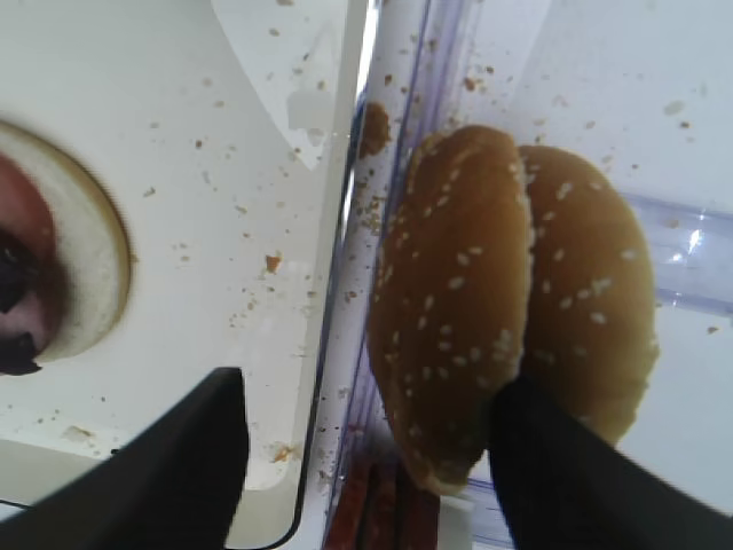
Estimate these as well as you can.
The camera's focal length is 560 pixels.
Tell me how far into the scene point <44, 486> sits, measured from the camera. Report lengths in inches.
9.8 inches.
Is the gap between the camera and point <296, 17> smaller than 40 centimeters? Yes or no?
Yes.
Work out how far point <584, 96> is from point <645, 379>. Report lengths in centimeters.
8.9 centimeters.
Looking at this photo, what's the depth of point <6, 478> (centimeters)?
25.0 centimeters.
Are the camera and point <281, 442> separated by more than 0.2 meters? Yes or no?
Yes.
